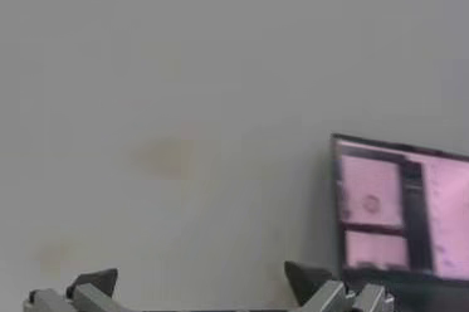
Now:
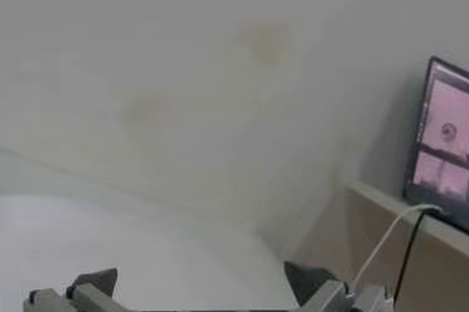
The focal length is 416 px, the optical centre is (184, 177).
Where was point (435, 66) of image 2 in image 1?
[338, 142]
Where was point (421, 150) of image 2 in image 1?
[348, 229]
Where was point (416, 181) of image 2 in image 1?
[352, 263]
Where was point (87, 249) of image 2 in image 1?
out of view
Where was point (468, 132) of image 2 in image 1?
[390, 199]
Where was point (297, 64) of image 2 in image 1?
[204, 172]
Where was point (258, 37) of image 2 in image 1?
[158, 155]
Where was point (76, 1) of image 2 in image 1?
out of view
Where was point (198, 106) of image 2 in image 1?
[112, 238]
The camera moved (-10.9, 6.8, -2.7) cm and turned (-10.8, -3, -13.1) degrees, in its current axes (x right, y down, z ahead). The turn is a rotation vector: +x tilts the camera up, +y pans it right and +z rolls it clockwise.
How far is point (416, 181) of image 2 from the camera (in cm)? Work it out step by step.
In image 1: (352, 263)
Lens distortion: small
Corrected for the turn = (352, 263) rotated by (10.8, 3, 13.1) degrees = (357, 223)
Shift in x = 357 - 416 = -59 px
Pixels from centre = 357 - 184 = 173 px
Depth = (focal length * move right - pixels from centre * move ahead) / shift = (416 * (-10.9) - 173 * (-2.7)) / (-59) = (-4534.4 - (-467.1)) / (-59) = -4067.3 / (-59) = 68.9 cm
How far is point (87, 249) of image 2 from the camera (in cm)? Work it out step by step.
In image 1: out of view, so can't triangulate
Depth ≈ 44.7 cm
